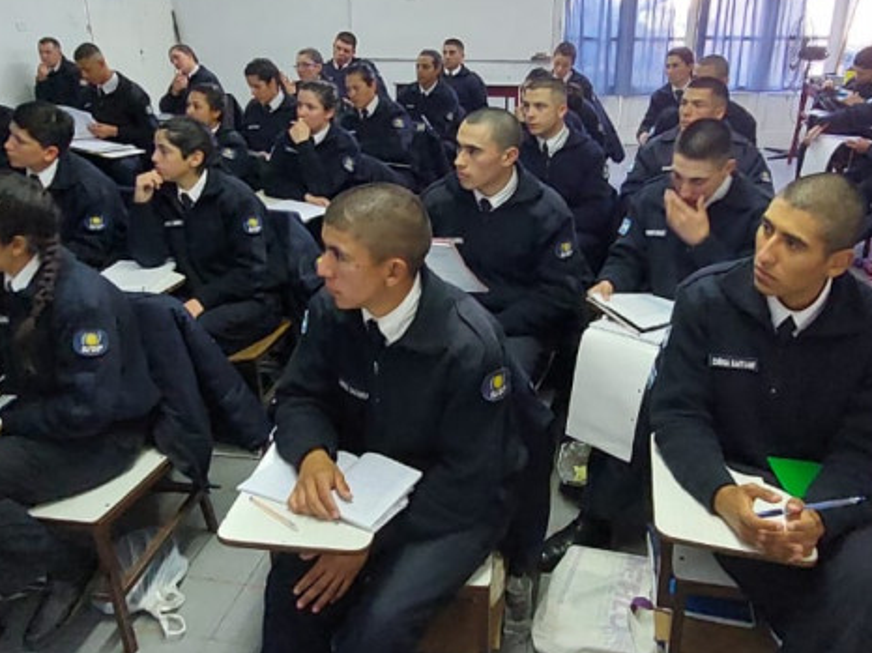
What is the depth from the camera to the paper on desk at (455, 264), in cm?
290.0
